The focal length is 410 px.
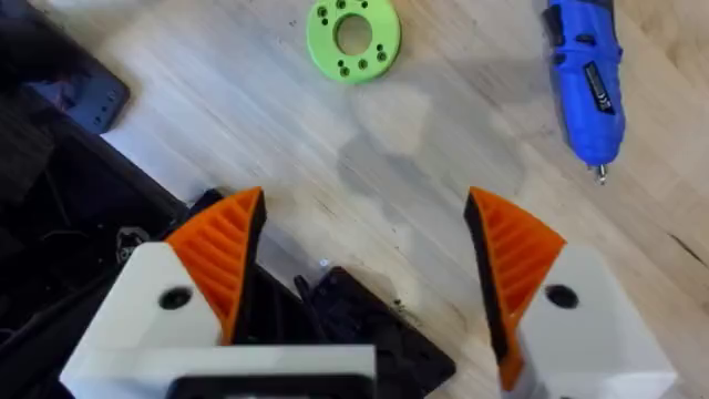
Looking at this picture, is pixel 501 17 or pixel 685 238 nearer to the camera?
pixel 501 17

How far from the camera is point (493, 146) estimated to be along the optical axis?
418mm

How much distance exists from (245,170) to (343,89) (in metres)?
0.143

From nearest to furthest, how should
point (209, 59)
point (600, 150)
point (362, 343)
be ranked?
point (600, 150) → point (209, 59) → point (362, 343)

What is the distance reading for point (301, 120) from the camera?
430 millimetres

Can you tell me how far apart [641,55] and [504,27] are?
0.131 metres

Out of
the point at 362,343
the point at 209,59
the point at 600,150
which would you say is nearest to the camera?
the point at 600,150

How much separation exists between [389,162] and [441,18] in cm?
15.0

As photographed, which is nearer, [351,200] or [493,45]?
[493,45]

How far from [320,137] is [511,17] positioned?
0.220m

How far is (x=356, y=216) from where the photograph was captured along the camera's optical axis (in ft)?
1.494

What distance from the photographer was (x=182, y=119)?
0.444m

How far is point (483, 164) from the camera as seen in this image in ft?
1.392

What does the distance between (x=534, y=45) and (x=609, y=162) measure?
0.130m

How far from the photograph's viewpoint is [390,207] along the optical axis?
1.471 ft

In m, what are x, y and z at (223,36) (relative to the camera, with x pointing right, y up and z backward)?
(-0.139, 0.161, -0.414)

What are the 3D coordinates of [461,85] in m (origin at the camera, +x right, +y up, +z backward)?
(0.102, 0.107, -0.404)

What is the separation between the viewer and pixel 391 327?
1.543ft

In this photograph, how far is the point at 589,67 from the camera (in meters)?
0.349

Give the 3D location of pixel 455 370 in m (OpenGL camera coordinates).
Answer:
(0.117, -0.215, -0.490)

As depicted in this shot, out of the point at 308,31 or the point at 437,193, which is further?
the point at 437,193

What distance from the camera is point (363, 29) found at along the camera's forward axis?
396 millimetres

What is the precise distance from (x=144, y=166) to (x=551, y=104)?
0.444m
